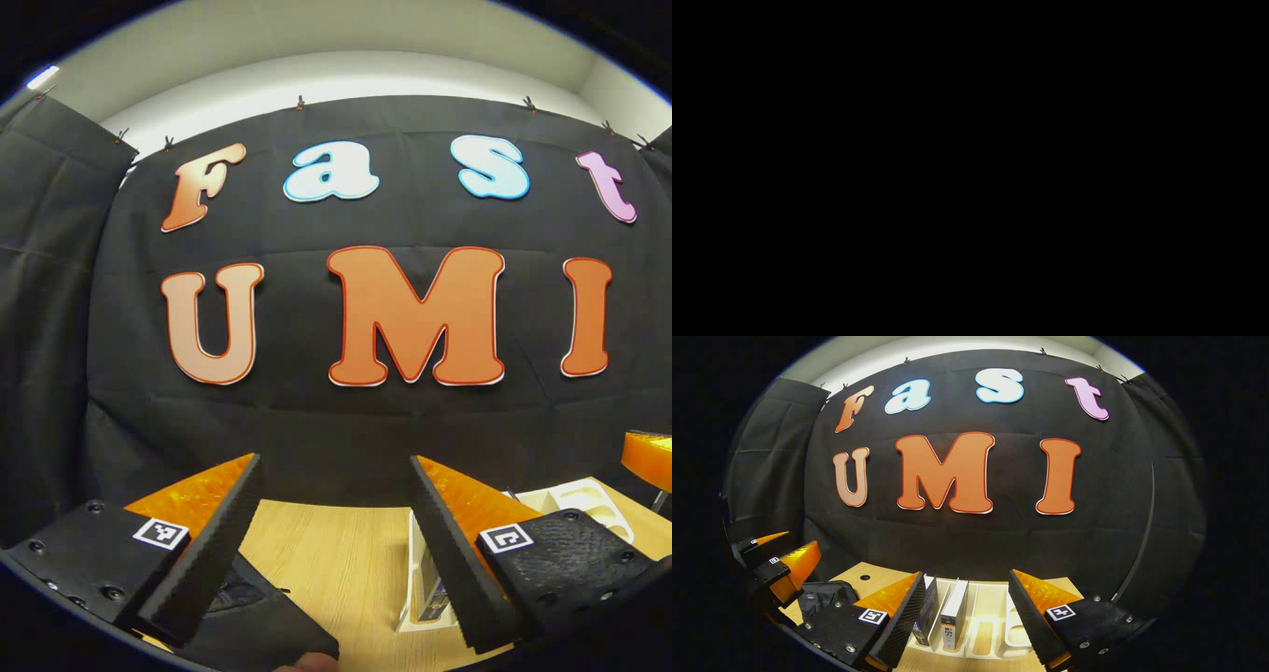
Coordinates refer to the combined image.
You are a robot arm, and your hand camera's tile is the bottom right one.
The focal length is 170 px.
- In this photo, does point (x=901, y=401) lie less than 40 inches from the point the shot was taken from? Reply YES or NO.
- YES
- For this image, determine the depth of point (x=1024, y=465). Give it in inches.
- It's roughly 20.1 inches from the lens.
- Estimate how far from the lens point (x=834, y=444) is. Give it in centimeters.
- It's roughly 60.7 centimeters from the lens.
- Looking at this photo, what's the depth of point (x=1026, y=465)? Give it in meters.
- About 0.510 meters.
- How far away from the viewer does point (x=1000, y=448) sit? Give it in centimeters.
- Maybe 50.8 centimeters.
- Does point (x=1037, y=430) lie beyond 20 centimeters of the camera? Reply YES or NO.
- YES
